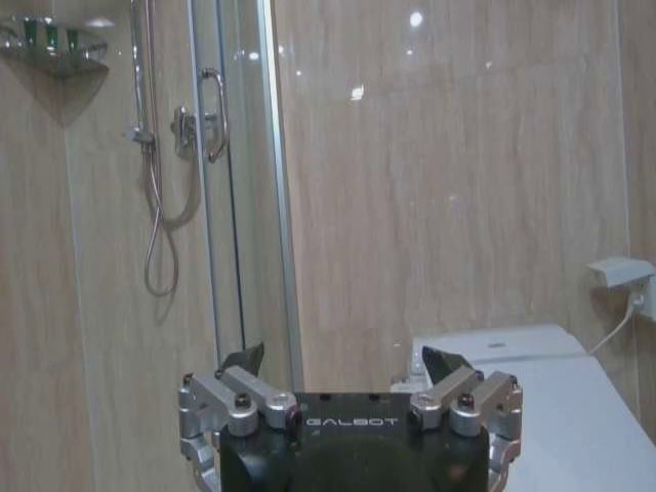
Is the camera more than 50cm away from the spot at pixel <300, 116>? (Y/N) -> Y
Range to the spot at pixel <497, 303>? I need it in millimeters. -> 1066
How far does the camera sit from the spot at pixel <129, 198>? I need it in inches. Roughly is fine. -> 48
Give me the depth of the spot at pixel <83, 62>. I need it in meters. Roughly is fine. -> 1.18
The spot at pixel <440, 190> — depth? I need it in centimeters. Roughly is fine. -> 108
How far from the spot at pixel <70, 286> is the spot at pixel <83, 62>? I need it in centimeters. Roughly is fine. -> 61
